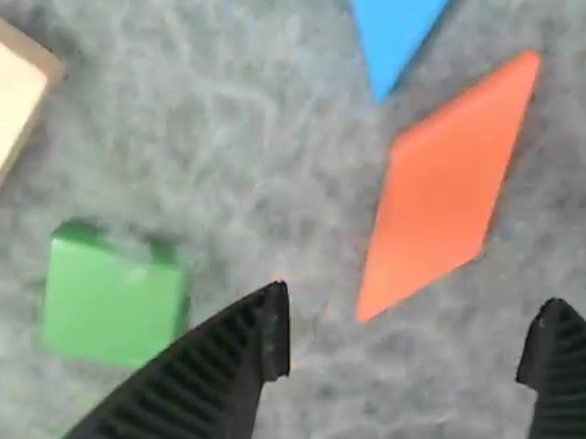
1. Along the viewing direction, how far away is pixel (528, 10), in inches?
roughly 5.0 inches
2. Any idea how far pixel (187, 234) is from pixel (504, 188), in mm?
roughly 82 millimeters
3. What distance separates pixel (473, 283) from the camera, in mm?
roughly 160 millimeters
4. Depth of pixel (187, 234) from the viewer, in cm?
roughly 16.1 centimeters
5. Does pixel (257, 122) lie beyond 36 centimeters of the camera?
no
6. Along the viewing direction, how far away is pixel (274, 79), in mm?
roughly 140 millimeters
